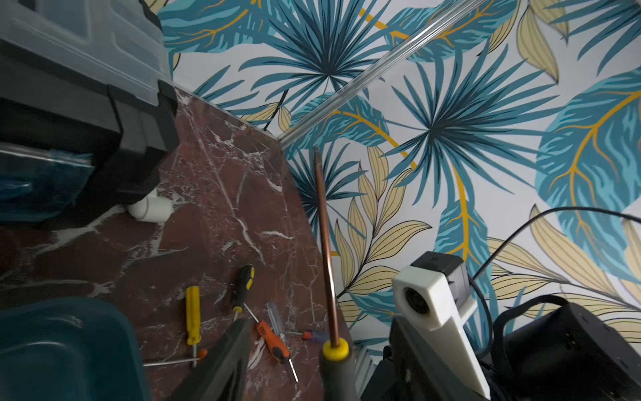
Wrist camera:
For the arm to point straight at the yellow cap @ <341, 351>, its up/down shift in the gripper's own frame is 20 mm down.
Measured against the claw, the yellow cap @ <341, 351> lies right.
